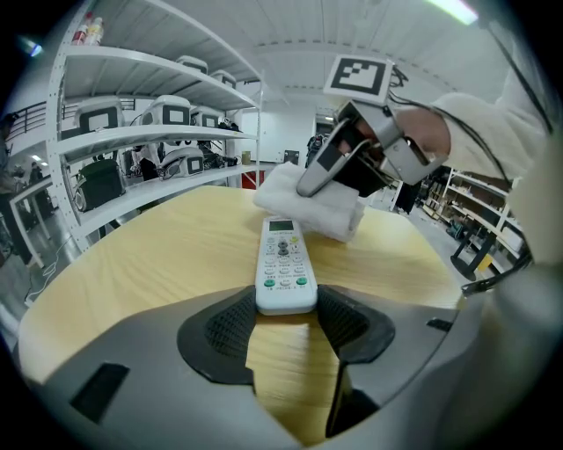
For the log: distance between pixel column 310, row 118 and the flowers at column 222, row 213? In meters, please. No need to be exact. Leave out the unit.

not in view

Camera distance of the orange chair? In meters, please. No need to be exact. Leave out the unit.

not in frame

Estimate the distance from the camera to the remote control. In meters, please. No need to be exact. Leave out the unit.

0.11

